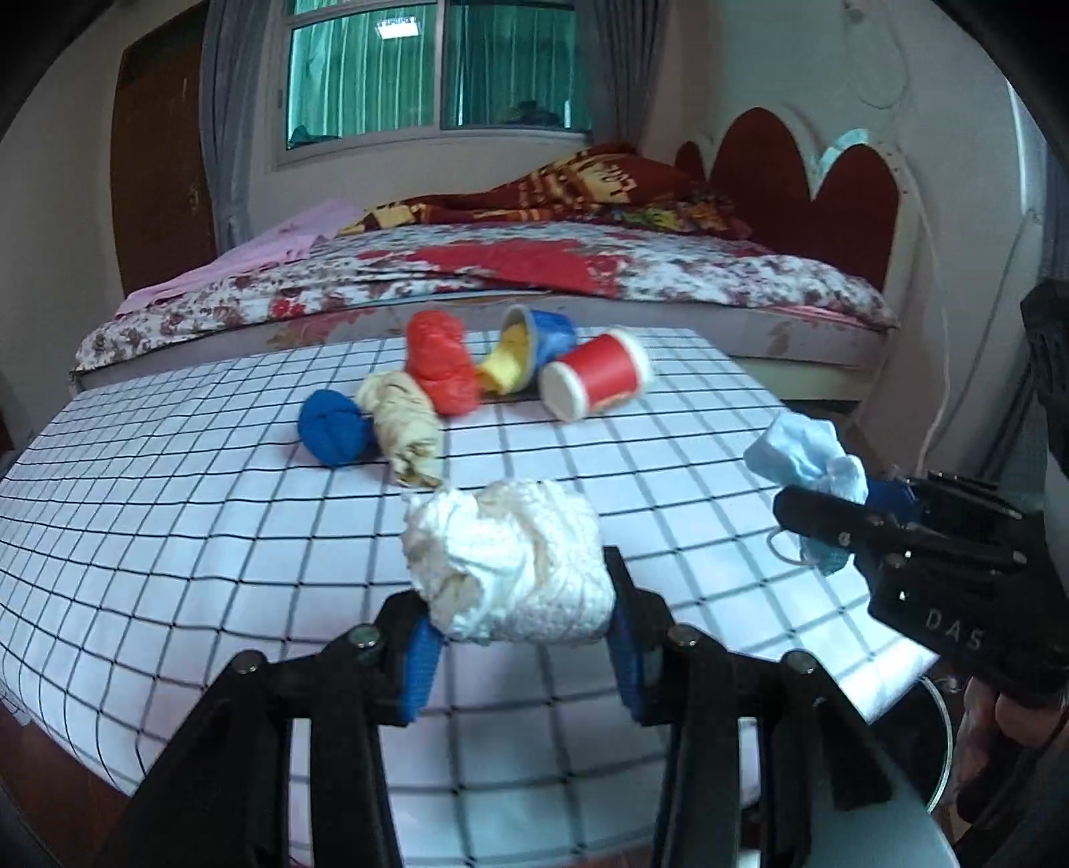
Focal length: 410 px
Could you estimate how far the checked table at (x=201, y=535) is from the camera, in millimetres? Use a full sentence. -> Relative to the camera, the checked table at (x=201, y=535) sits at a depth of 228 millimetres.
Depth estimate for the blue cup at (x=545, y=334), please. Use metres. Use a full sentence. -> The camera sees the blue cup at (x=545, y=334) at a depth of 0.344 metres.
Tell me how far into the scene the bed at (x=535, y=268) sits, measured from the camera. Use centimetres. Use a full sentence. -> Measured from the camera, the bed at (x=535, y=268) is 57.2 centimetres away.
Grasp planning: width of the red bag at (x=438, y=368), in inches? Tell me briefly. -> The red bag at (x=438, y=368) is approximately 2.1 inches in width.
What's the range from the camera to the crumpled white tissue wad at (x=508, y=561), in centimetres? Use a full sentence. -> Seen from the camera, the crumpled white tissue wad at (x=508, y=561) lies at a depth of 8.9 centimetres.
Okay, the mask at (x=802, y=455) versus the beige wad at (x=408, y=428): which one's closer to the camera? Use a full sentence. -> Comparing the mask at (x=802, y=455) and the beige wad at (x=408, y=428), the smaller distance from the camera belongs to the mask.
